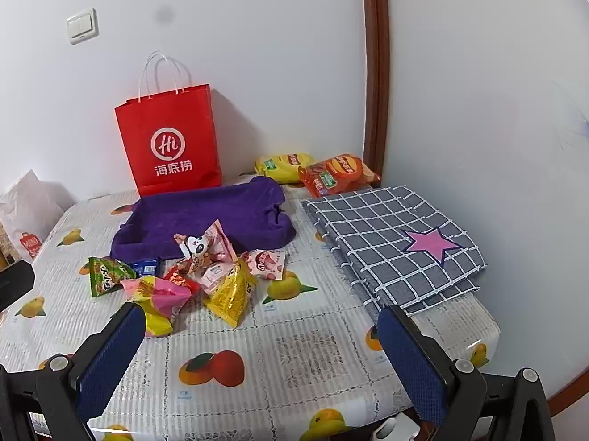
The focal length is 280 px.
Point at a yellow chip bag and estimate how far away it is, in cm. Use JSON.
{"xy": [227, 302], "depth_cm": 36.2}
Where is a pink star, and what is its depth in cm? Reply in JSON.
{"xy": [431, 242], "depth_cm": 42.5}
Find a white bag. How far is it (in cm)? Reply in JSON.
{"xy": [27, 210], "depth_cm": 57.7}
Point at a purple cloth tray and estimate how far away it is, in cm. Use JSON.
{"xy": [247, 210], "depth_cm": 60.8}
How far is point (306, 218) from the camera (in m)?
0.571
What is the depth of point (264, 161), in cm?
71.4
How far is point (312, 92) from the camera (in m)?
0.697
